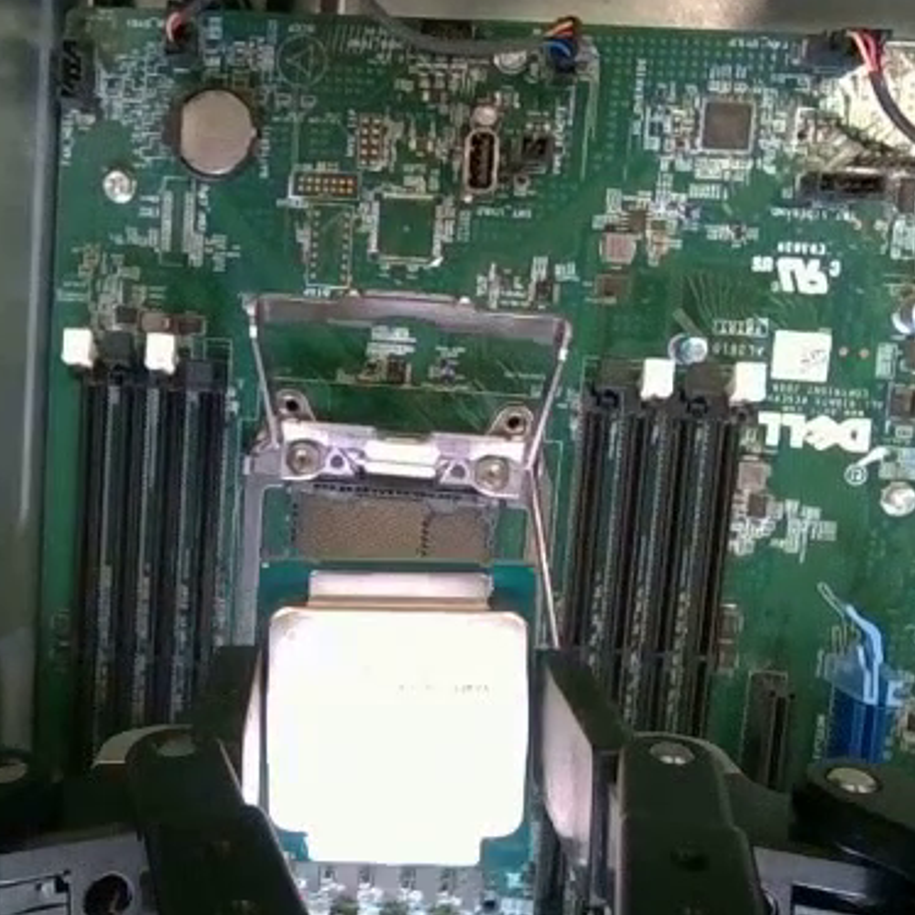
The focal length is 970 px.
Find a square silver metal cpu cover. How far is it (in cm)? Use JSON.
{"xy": [397, 710], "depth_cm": 14.0}
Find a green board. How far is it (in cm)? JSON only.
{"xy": [651, 218], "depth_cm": 22.9}
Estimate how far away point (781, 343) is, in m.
0.23
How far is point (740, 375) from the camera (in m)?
0.21
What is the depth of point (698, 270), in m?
0.23
